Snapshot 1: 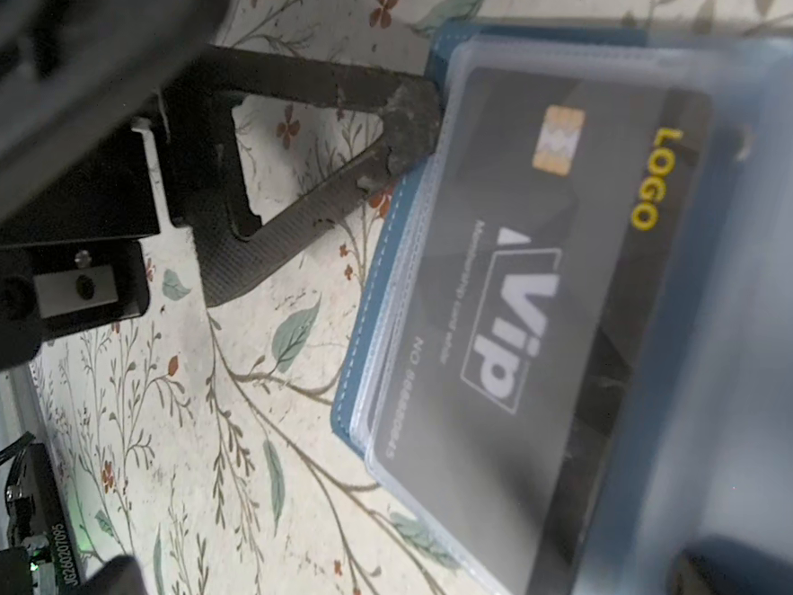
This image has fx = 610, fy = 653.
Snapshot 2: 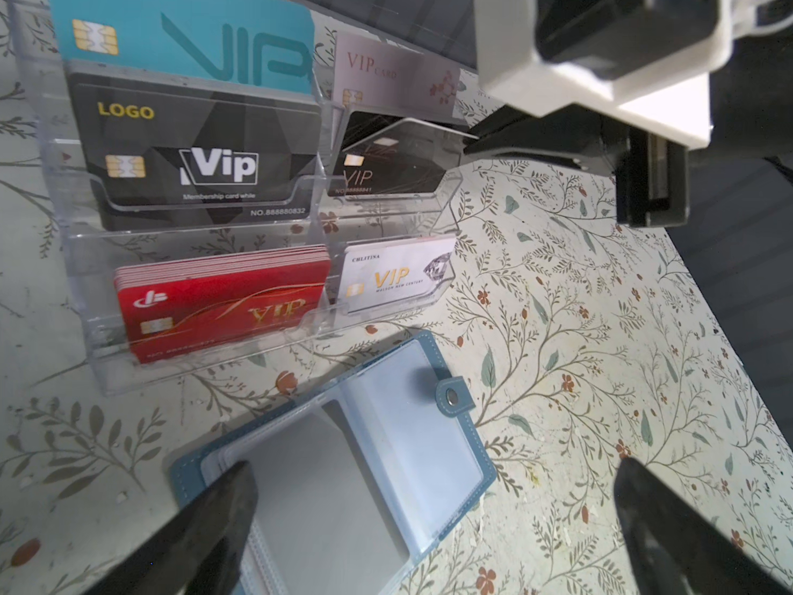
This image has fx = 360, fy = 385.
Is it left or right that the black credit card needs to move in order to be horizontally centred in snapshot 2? right
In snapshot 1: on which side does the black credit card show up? right
